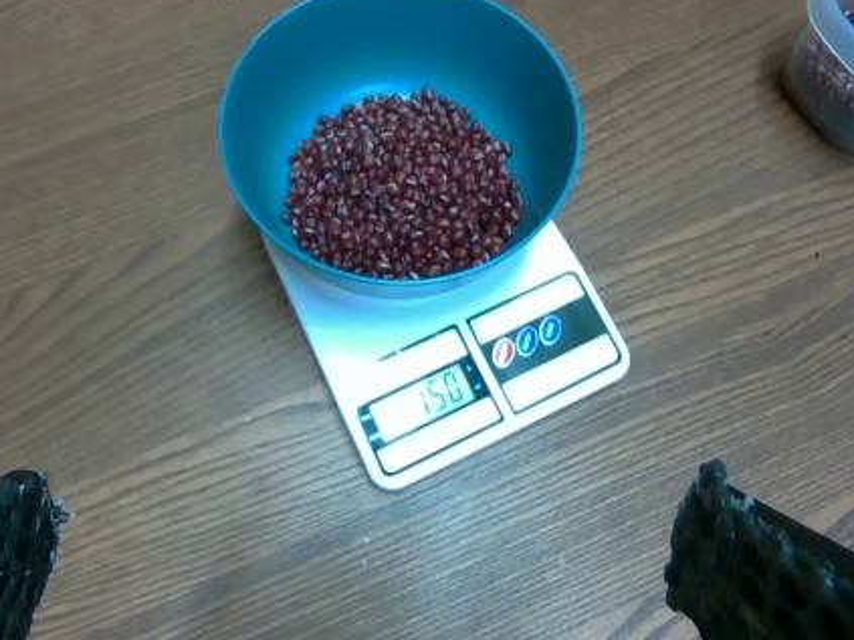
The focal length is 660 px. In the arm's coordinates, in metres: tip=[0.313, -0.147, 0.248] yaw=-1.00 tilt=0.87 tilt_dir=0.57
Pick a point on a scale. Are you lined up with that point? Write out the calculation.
Scale: at (503, 350)
Where the gripper would land if it went straight down: (368, 553)
Offset right in the picture ~ 0.070 m
Offset up in the picture ~ 0.100 m
Picture right, in the arm's axes = (cos(yaw), sin(yaw)) = (cos(-1.00), sin(-1.00)) = (0.540, -0.841)
Picture up, in the arm's axes = (-sin(yaw), cos(yaw)) = (0.841, 0.540)
Move = offset right * picture right + offset up * picture up = 0.070 * (0.540, -0.841) + 0.100 * (0.841, 0.540) = (0.122, -0.005) m
New position = tip + move = (0.313, -0.147) + (0.122, -0.005) = (0.435, -0.152) m
Length of the move = sqrt(0.122**2 + (-0.005)**2) = 0.122 m
Lined up (within 0.02 m)? 0.122 >= 0.02, so no
